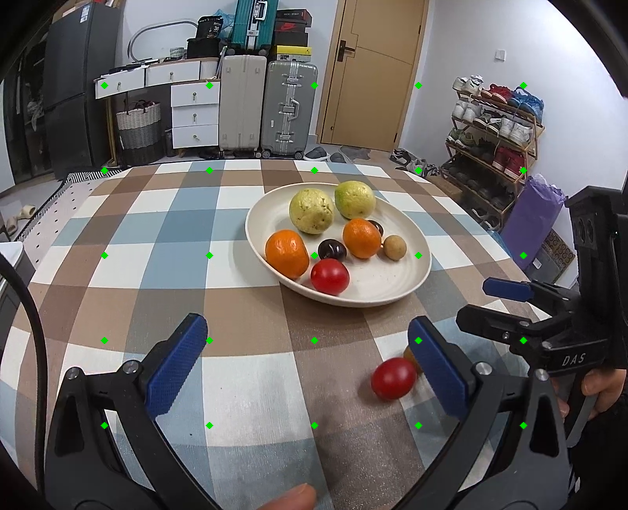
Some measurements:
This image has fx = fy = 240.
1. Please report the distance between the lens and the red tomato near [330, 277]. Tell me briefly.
Around 21.1 centimetres.
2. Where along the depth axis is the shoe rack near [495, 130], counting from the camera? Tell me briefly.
Maybe 110.9 centimetres.
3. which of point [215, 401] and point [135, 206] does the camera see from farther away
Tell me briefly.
Farther: point [135, 206]
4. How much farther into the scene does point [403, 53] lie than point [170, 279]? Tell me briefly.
Roughly 155.2 centimetres farther from the camera.
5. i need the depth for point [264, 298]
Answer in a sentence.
Point [264, 298] sits about 22.0 centimetres away.
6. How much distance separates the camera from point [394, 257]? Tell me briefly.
Roughly 27.4 centimetres from the viewpoint.
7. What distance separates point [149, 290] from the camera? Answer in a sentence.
Its depth is about 19.8 centimetres.
